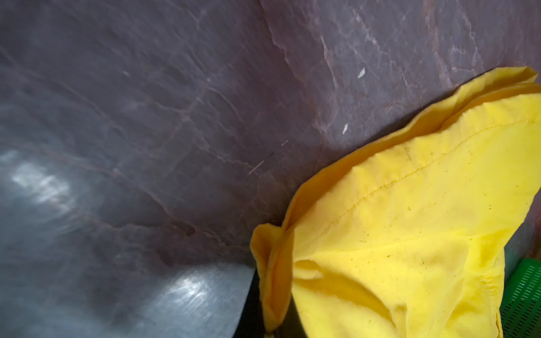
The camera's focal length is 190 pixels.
Question: Please report the left/right offset of the yellow shorts near (410, 219) from the gripper. Use m. Count right as positive.
Answer: +0.11

Question: How far does the arm still need to advance before the fingertips are even with the yellow shorts near (410, 219)? Use m.
Answer: 0.05

